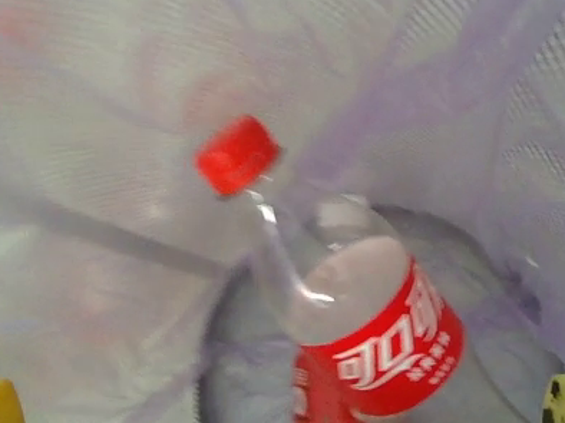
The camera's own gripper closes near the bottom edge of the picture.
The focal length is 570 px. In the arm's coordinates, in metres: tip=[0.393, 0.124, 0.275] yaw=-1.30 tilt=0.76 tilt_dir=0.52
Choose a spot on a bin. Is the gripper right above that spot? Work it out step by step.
Bin: pixel (508, 36)
Going straight down, the gripper lands at: (362, 376)
Gap right in the image ≈ 0.048 m
Gap up in the image ≈ 0.075 m
Image right, in the arm's axes = (cos(yaw), sin(yaw)) = (cos(-1.30), sin(-1.30)) = (0.267, -0.964)
Image up, in the arm's axes = (-sin(yaw), cos(yaw)) = (0.964, 0.267)
Move = gap right * image right + gap up * image up = 0.048 * (0.267, -0.964) + 0.075 * (0.964, 0.267) = (0.085, -0.026) m
Goal = tip + move = (0.393, 0.124) + (0.085, -0.026) = (0.478, 0.098) m
Distance to move = sqrt(0.085^2 + (-0.026)^2) = 0.089 m
Lined up (within 0.02 m)? 0.089 >= 0.02, so no
